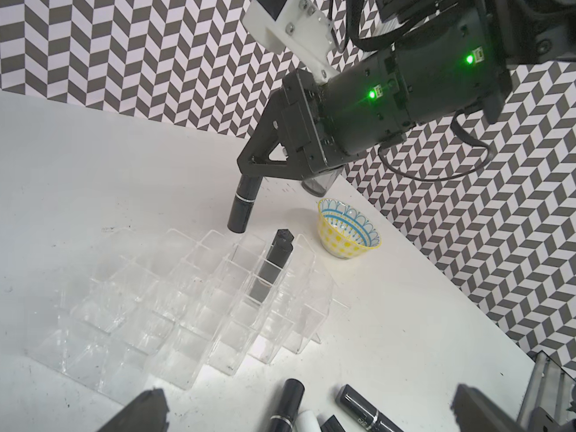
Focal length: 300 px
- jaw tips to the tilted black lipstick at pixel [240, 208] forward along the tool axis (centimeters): 22.5
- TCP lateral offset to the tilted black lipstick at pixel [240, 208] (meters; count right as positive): -0.060
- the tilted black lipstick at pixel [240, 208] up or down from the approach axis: down
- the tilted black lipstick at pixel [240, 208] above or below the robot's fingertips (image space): above
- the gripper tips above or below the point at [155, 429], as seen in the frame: above
